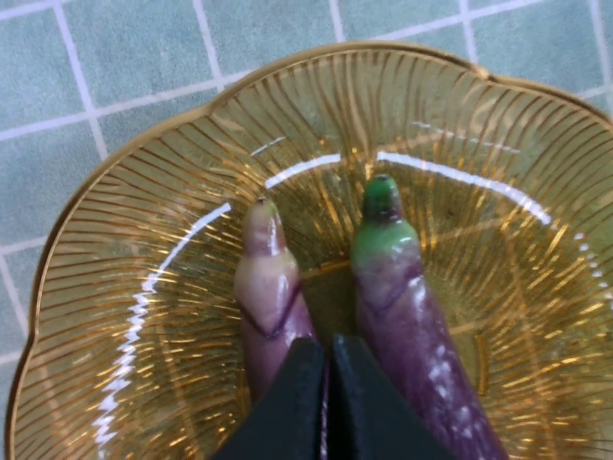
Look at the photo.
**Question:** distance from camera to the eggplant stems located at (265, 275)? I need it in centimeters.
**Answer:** Its depth is about 19.9 cm.

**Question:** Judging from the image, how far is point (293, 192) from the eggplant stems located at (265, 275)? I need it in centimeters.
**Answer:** Roughly 3.3 cm in a straight line.

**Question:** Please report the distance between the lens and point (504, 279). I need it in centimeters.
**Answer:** 22.8 cm or so.

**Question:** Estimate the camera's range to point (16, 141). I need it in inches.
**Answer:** It's roughly 8.4 in from the lens.

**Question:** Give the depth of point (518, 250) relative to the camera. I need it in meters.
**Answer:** 0.226 m.

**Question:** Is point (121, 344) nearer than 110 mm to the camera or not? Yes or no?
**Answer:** no

